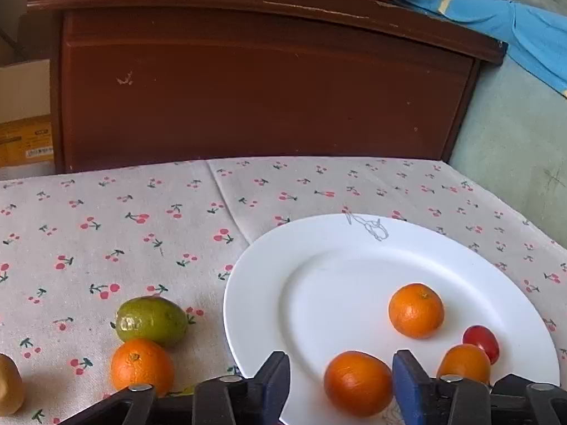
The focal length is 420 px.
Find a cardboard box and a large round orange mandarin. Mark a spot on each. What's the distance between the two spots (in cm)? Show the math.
Cardboard box: pixel (10, 93), depth ≈ 33.7 cm
Large round orange mandarin: pixel (415, 306), depth ≈ 22.8 cm
Offset across the image ≈ 48.0 cm
Depth offset = 33.7 - 22.8 = 10.9 cm
Total distance = sqrt(offset across the image^2 + depth offset^2) = sqrt(48.0^2 + 10.9^2) = 49.2 cm
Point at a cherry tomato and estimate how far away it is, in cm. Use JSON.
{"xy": [480, 336], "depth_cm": 22.7}
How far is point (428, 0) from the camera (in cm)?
52.3
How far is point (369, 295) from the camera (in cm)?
25.9
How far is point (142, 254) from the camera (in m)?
0.244
